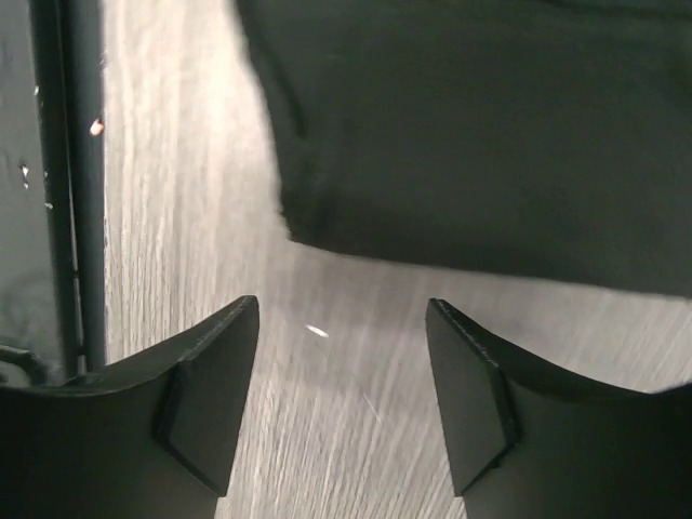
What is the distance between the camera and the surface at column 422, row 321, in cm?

17.1 cm

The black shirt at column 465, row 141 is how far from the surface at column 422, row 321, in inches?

2.8 in

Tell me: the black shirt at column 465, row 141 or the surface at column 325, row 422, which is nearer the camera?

the black shirt at column 465, row 141

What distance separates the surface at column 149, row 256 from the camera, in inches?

6.9 in

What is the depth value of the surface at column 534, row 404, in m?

0.065 m

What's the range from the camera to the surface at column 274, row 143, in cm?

15.2 cm

